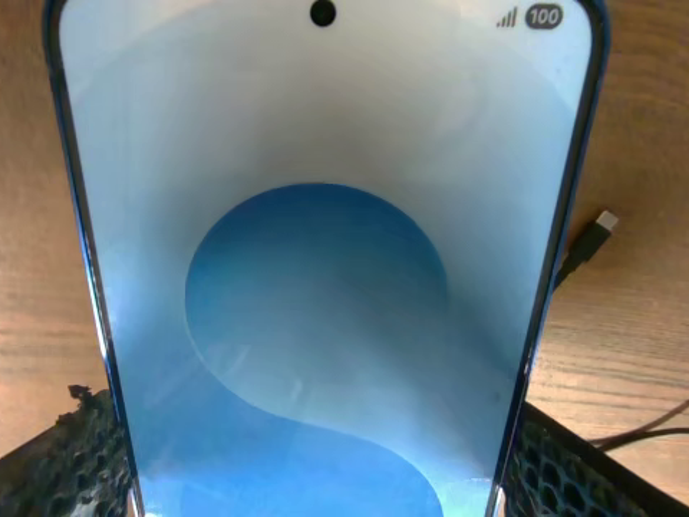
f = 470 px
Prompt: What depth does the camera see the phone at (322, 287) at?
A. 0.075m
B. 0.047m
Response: A

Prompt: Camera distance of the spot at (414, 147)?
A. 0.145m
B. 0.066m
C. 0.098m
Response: B

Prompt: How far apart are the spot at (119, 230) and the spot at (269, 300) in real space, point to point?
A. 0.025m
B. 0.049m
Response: A

